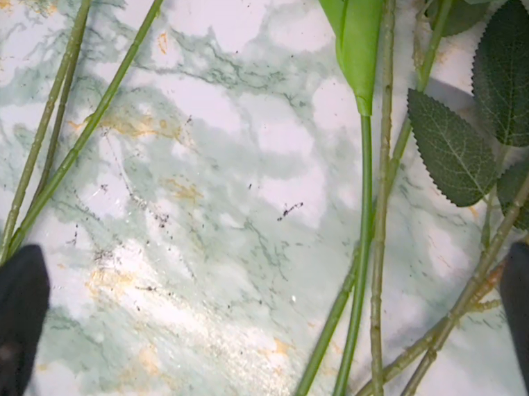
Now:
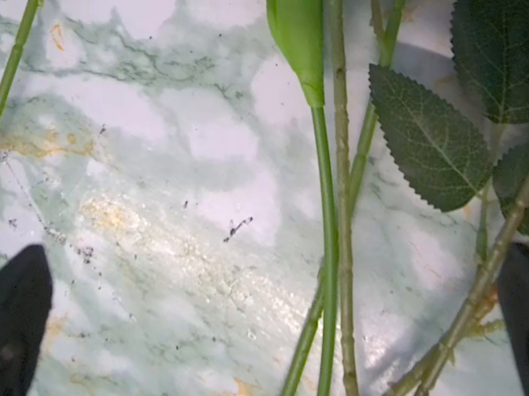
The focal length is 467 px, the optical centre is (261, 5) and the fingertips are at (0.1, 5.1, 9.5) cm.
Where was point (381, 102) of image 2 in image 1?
[415, 117]
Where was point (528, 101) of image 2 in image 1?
[527, 130]
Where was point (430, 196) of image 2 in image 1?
[448, 193]
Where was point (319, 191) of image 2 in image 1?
[360, 184]
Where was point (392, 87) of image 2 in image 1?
[425, 107]
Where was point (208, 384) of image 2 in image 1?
[251, 340]
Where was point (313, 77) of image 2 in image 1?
[365, 91]
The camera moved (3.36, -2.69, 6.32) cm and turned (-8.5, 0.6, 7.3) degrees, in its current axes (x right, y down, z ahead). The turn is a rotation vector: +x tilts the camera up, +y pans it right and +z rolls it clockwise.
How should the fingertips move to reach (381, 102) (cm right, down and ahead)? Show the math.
Same point in image 1: (415, 117)
Lens distortion: small
Corrected for the turn = (415, 117) rotated by (8.5, -0.6, -7.3) degrees = (415, 26)
Shift in y = 26 − 102 = -76 px
Pixels from centre = 26 − 5 = 21 px
Depth = (focal length × move down − pixels from centre × move ahead) / shift = (467 × (-2.69) − 21 × 6.32) / (-76) = (-1256.23 − 132.72) / (-76) = -1388.95 / (-76) = 18.3 cm
Right of the camera ≈ 4.7 cm
Down from the camera ≈ 3.5 cm
From the fingertips = (right, down, depth) − fingertips = (4.7, 3.5, 18.3) − (0.1, 5.1, 9.5) = (4.6, -1.6, 8.8) cm
Would the fingertips close on that exact spot? no
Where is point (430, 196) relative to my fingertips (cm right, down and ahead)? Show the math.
Same point in image 1: (448, 193)
Lens distortion: small
Corrected for the turn = (448, 193) rotated by (8.5, -0.6, -7.3) degrees = (452, 93)
Shift in y = 93 − 196 = -103 px
Pixels from centre = 93 − 5 = 88 px
Depth = (focal length × move down − pixels from centre × move ahead) / shift = (467 × (-2.69) − 88 × 6.32) / (-103) = (-1256.23 − 556.16) / (-103) = -1812.39 / (-103) = 17.6 cm
Right of the camera ≈ 6.4 cm
Down from the camera ≈ 6.8 cm
From the fingertips = (right, down, depth) − fingertips = (6.4, 6.8, 17.6) − (0.1, 5.1, 9.5) = (6.3, 1.7, 8.1) cm
Would the fingertips close on that exact spot? no
